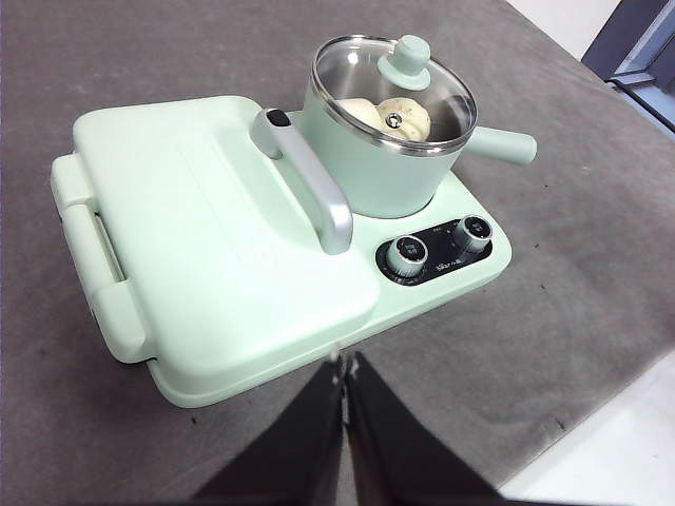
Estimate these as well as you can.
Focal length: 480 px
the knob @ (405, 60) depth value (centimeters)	40.0
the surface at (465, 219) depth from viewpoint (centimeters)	45.8
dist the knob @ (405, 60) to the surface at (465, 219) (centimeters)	15.5
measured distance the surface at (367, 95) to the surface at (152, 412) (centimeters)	32.2
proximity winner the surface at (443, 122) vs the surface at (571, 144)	surface at (443, 122)
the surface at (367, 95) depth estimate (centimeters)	44.4
